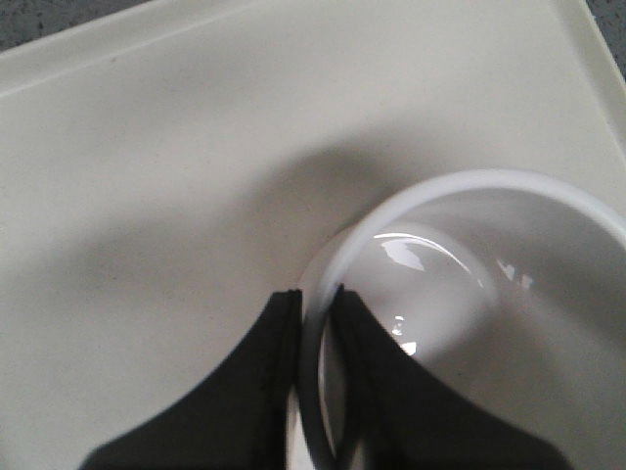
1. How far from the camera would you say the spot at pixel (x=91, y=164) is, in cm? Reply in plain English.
The camera sees the spot at pixel (x=91, y=164) at a depth of 17.1 centimeters.
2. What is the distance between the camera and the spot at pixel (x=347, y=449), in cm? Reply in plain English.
Looking through the camera, the spot at pixel (x=347, y=449) is about 9.3 centimeters away.
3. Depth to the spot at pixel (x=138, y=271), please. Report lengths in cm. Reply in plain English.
In this image, the depth of the spot at pixel (x=138, y=271) is roughly 17.2 centimeters.
